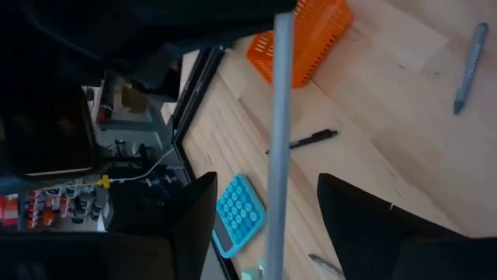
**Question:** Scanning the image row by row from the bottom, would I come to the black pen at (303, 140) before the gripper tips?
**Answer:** No.

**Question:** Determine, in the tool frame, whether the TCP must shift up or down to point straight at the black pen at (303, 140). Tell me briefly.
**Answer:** Go down.

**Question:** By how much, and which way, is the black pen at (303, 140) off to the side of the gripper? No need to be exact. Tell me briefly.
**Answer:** About 7 cm to the right, I think.

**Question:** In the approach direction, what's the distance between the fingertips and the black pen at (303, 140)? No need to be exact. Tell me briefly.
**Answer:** 28 cm ahead.

